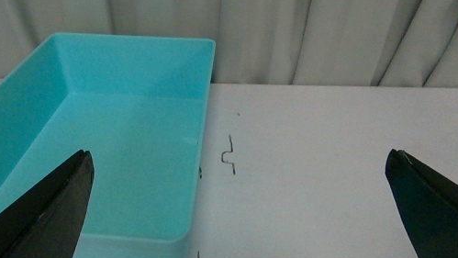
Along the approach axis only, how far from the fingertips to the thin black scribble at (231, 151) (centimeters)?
~28.1 cm.

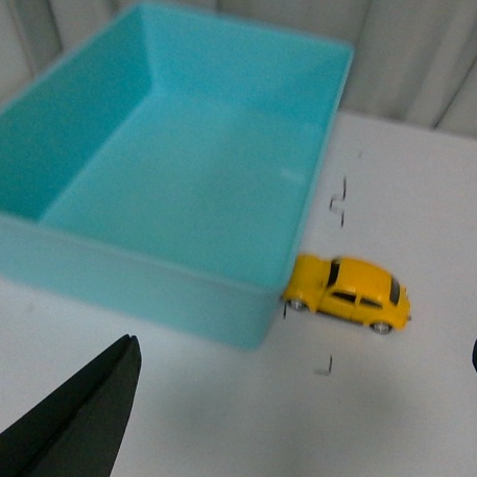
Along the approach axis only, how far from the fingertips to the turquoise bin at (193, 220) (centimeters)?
~29.9 cm.

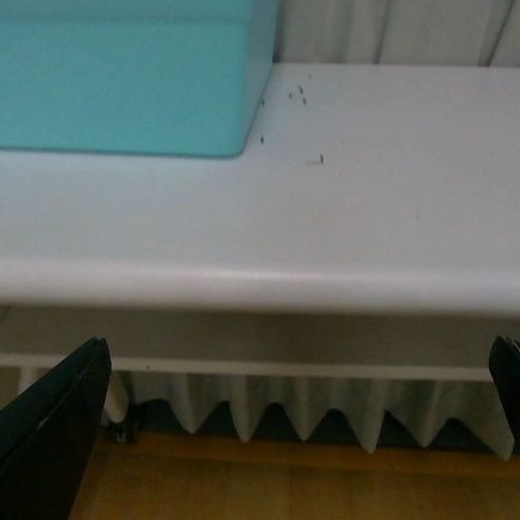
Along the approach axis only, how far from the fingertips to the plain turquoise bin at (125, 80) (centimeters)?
~27.0 cm.

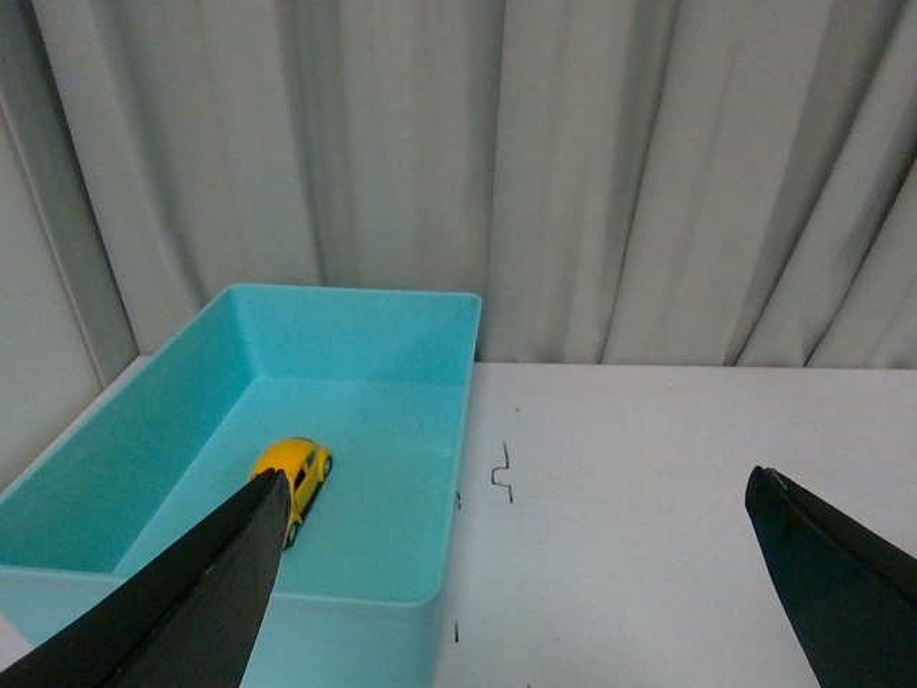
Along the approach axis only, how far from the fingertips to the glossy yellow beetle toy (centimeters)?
~24.5 cm.

